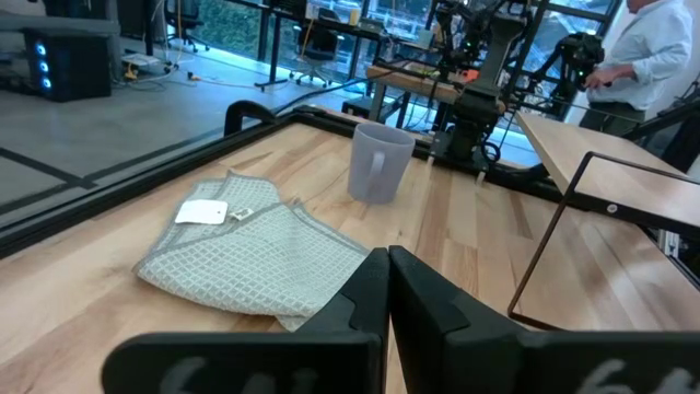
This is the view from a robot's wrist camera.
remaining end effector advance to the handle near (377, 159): 14.7 in.
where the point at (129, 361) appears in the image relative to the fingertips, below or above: Below.
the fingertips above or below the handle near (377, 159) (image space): Below.
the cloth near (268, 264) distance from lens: 12.6 in.
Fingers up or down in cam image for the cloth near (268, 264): Down.
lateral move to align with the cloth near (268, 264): 3.4 in left.
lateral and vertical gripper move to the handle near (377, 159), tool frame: 0.8 in right; 2.2 in down.
